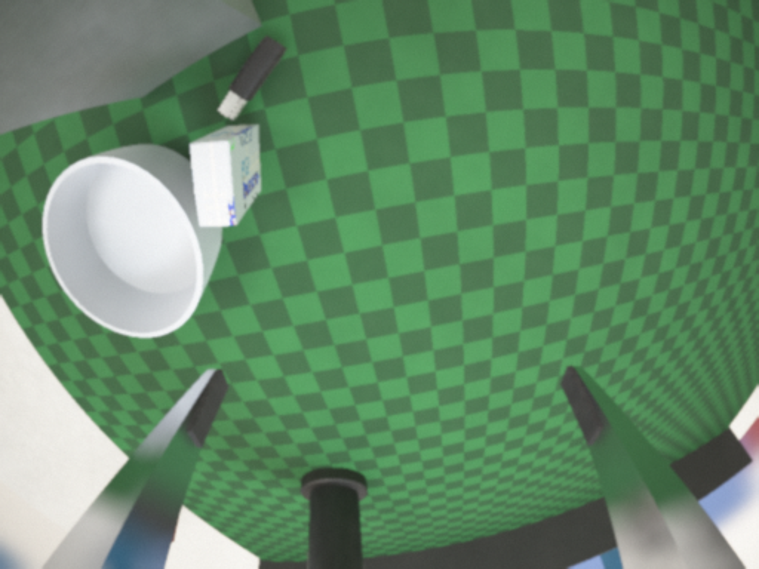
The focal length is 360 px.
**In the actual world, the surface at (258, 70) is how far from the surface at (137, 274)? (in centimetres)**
18

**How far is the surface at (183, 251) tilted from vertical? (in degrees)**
90

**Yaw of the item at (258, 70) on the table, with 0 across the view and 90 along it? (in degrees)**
51

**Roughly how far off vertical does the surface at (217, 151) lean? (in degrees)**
90

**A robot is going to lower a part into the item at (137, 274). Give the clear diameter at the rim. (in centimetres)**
12

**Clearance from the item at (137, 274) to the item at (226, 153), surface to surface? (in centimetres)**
1

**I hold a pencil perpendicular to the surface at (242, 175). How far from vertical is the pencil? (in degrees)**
90

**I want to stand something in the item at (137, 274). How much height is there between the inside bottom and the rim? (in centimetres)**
5

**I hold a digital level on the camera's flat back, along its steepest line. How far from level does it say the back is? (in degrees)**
32

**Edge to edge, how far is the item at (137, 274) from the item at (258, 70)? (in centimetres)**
4

